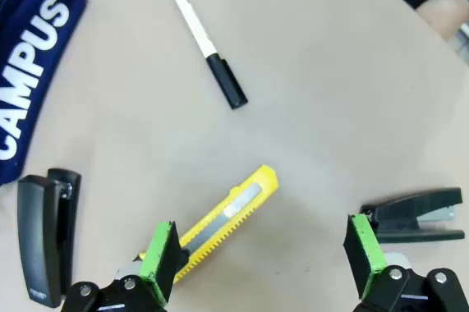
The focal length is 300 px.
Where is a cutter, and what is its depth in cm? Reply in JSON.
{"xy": [232, 213], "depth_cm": 24.1}
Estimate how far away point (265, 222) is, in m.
0.25
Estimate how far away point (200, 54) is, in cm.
25.5
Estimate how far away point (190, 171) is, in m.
0.24
